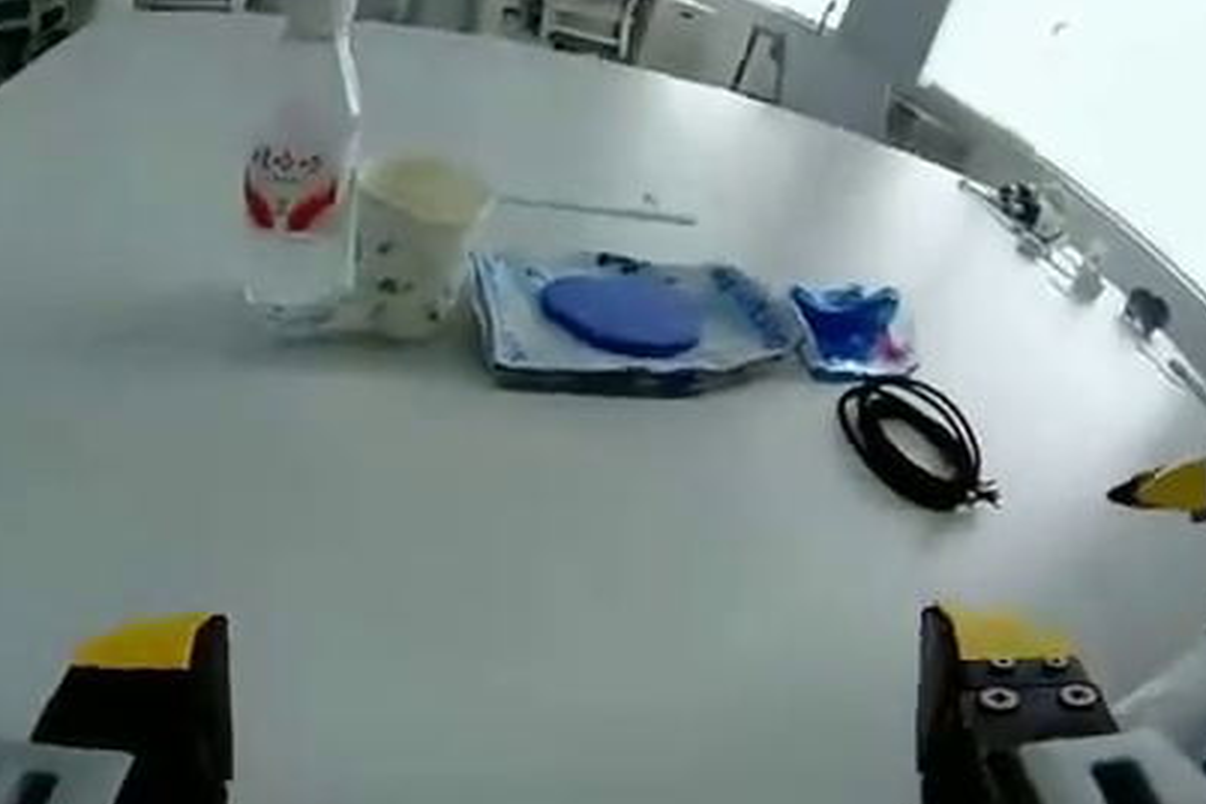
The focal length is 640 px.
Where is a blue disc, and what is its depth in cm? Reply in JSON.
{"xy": [631, 316], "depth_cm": 39.0}
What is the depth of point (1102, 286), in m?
1.020
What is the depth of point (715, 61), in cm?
335.7
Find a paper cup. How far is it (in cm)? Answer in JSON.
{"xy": [397, 256], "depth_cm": 29.3}
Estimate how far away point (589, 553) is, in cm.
25.9
